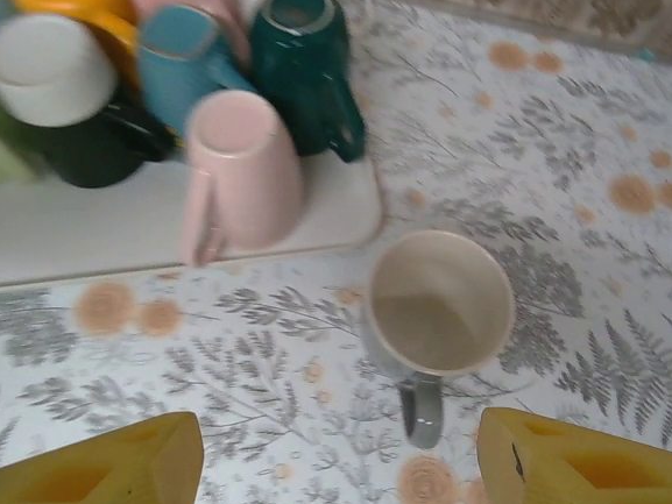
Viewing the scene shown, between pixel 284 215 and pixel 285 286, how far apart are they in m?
0.05

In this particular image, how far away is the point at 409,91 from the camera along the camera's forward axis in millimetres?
433

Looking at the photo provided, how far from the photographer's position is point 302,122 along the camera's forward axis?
0.36m

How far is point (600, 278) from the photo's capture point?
1.194 feet

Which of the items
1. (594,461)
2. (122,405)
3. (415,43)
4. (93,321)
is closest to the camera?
(594,461)

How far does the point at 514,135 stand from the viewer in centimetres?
41.8

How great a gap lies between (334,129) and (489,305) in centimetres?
19.0

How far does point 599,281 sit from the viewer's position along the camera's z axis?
0.36 m

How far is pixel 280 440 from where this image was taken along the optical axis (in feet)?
0.99

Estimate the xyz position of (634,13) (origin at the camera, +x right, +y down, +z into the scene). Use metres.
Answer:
(0.309, -0.247, 0.469)

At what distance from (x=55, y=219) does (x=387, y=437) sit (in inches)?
11.92

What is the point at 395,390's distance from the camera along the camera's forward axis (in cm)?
32.0

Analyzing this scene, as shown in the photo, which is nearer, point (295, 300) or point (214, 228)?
point (214, 228)

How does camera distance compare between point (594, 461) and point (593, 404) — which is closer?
point (594, 461)

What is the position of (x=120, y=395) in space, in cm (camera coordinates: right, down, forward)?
(-14.8, 9.8, 30.9)

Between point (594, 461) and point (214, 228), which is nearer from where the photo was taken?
point (594, 461)

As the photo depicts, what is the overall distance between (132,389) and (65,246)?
0.13 m

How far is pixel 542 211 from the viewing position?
38.7 centimetres

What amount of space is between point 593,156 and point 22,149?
480 mm

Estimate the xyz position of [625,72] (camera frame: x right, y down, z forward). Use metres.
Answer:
(0.294, -0.182, 0.458)

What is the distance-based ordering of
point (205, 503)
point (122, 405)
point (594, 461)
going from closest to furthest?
point (594, 461) < point (205, 503) < point (122, 405)

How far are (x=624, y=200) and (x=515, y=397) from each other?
208 millimetres

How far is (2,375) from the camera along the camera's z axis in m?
0.31
